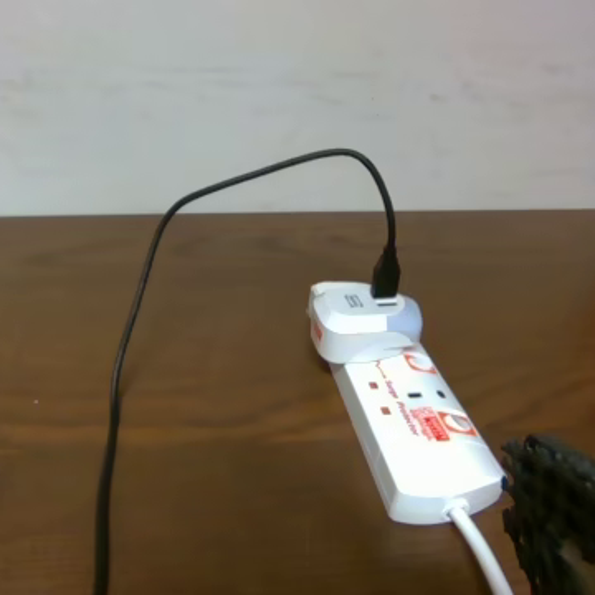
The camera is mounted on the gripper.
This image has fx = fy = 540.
[request] Which side of the fingers is the white adapter at (361, 314) on, and how far over, in centimeters? A rough figure will do. Don't use digits.
[reply] Right eight centimetres
[request] How far should the hand move laterally to line up with the socket at (412, 412), in centimeters? A rough figure will do. Don't use digits.
[reply] Right ten centimetres
[request] How far forward along the gripper's pointing direction does the white adapter at (361, 314) sit relative to the gripper's fingertips, in centimeters? A rough figure will do. Don't use digits.
[reply] Twenty-three centimetres
[request] If the hand keeps moving straight where it points, how far until the fingertips are level with the socket at (412, 412), in centimeters? A rough figure will do. Don't use digits.
[reply] Eighteen centimetres
